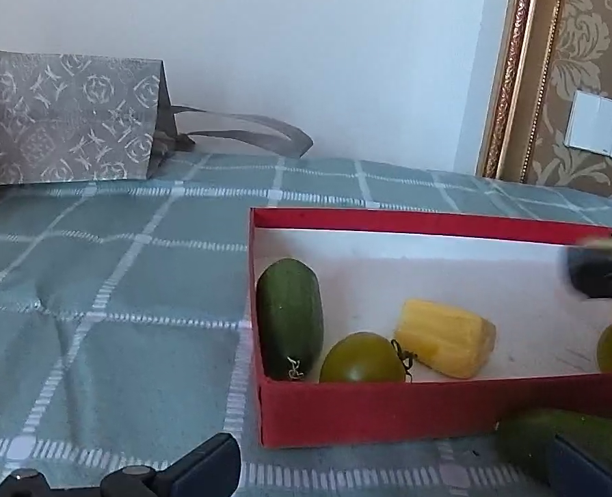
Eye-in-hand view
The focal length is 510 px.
From where the camera stands, is the surface at (30, 215) or the surface at (383, 100) closer? Answer: The surface at (30, 215)
What's the z-distance of the checked tablecloth at (58, 299) from the camera? No need to be exact. Answer: Roughly 285 mm
Can you tell me which is farther away, the surface at (216, 327) or the surface at (453, 353)? Answer: The surface at (216, 327)
How far is the surface at (210, 36) from me, looking through this camera? No need to be exact. Answer: Roughly 722 mm
I'd like the distance from the camera to the surface at (494, 42). No need to be exact. Answer: Roughly 663 mm
